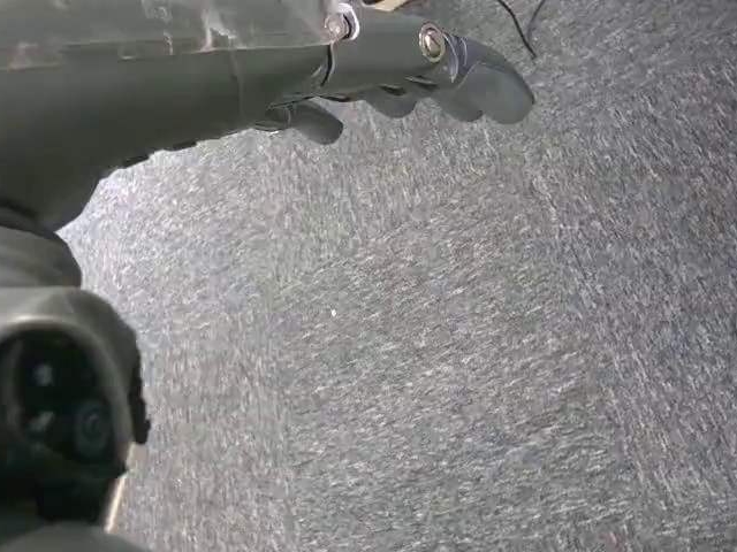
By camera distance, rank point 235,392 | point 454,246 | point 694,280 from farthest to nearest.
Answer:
1. point 235,392
2. point 454,246
3. point 694,280

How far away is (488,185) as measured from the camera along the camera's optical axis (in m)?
0.661

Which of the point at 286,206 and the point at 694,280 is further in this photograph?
the point at 286,206

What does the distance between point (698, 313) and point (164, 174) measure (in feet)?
3.422

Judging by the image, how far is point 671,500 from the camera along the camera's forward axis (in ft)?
1.458

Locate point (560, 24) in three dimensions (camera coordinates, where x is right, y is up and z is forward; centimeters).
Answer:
(27.1, 35.6, 67.2)

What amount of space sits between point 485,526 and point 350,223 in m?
0.464

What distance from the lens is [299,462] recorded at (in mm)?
710

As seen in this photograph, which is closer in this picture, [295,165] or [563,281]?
[563,281]

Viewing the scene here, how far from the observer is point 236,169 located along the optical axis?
3.195 ft

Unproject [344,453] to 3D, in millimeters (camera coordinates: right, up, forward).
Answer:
(-31, -241, 672)

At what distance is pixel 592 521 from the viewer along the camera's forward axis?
479 millimetres

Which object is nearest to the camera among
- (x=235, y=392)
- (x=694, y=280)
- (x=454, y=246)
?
(x=694, y=280)

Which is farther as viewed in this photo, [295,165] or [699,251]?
[295,165]

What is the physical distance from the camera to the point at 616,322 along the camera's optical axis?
51.9 centimetres

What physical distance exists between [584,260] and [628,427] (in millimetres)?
191

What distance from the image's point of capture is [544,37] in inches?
26.79

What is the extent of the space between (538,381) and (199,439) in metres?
0.574

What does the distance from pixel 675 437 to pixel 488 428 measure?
0.643 ft

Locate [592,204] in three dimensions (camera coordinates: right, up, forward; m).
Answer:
(0.270, 0.087, 0.573)

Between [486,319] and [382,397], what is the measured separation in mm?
177

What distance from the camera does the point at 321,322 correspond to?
76.0cm

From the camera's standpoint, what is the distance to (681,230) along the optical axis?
0.508 m
